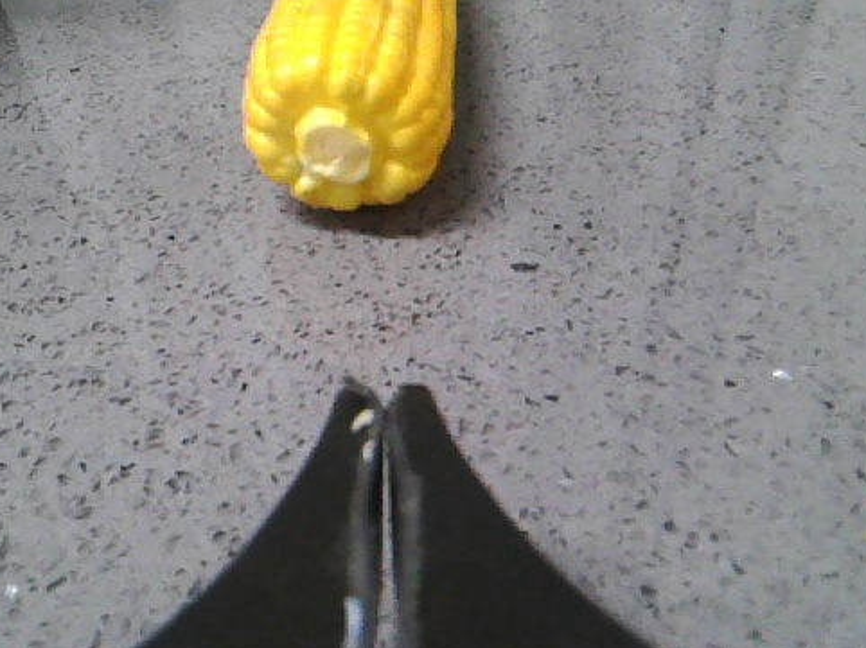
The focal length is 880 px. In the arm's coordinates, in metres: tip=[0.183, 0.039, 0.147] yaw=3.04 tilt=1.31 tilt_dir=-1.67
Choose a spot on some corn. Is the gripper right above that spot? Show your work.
Corn: pixel (353, 40)
Spot straight below the gripper: (397, 613)
Gap right in the image: about -0.003 m
Gap up in the image: about 0.107 m
Image right, in the arm's axes = (cos(yaw), sin(yaw)) = (cos(3.04), sin(3.04)) = (-0.995, 0.101)
Image up, in the arm's axes = (-sin(yaw), cos(yaw)) = (-0.101, -0.995)
Move = gap right * image right + gap up * image up = -0.003 * (-0.995, 0.101) + 0.107 * (-0.101, -0.995) = (-0.008, -0.107) m
Target = tip + move = (0.183, 0.039) + (-0.008, -0.107) = (0.175, -0.068) m
Length of the move = sqrt((-0.008)^2 + (-0.107)^2) = 0.107 m
Lined up (within 0.02 m)? 0.107 >= 0.02, so no
